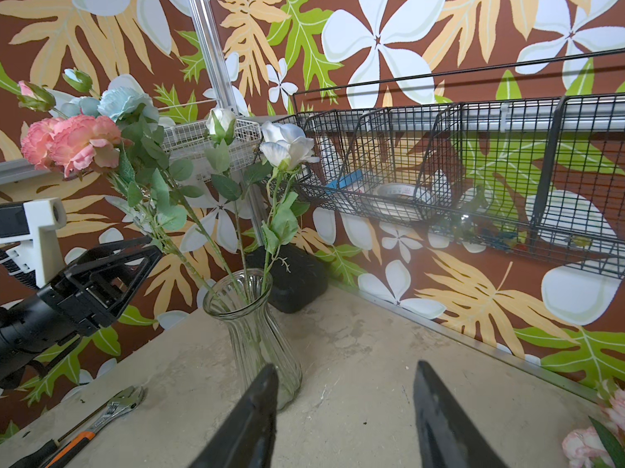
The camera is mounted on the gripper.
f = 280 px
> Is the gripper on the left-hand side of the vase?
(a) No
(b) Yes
a
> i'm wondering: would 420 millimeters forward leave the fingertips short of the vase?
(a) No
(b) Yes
a
